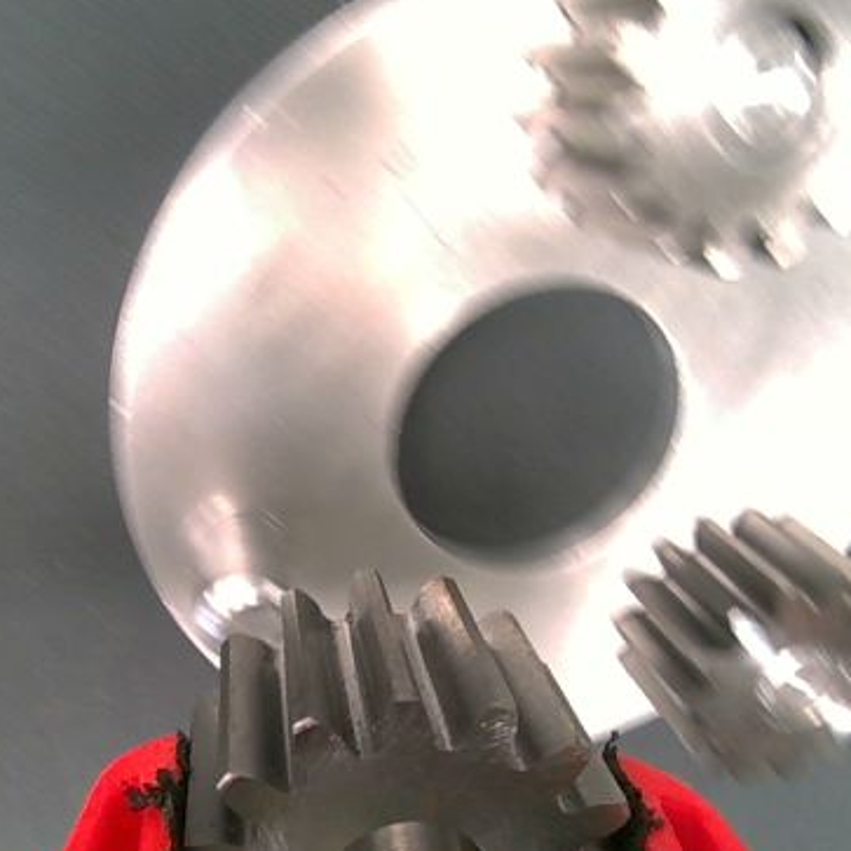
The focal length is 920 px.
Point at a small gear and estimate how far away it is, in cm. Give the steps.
Pixel: (406, 802)
Endpoints: (190, 794), (621, 824)
Size in pixels = sqrt((621 - 190)^2 + (824 - 794)^2) = 432 px
Actual size: about 3.9 cm
Distance from the camera = focal length * actual size / size in pixels = 920 * 3.9 / 432 = 8.3 cm
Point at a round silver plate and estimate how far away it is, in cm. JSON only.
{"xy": [359, 207], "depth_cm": 13.2}
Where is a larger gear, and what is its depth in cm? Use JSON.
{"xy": [718, 118], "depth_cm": 10.3}
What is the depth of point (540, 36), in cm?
11.9
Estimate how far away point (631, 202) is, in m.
0.107
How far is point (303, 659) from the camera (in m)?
0.085
